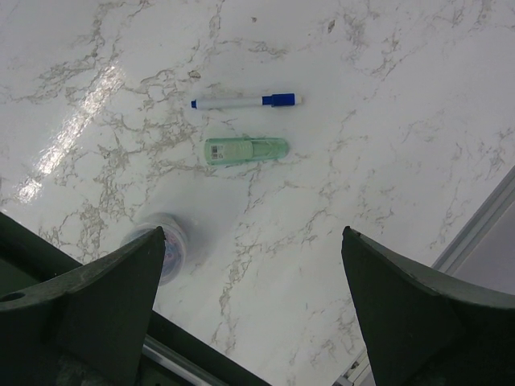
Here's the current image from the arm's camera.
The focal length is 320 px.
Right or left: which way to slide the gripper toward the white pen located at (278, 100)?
right
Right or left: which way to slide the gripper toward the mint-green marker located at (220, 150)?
left
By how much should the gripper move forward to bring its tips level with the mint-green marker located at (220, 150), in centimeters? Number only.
15.7
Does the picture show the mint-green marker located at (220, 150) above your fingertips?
yes
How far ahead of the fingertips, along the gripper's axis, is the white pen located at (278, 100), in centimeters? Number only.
19.7
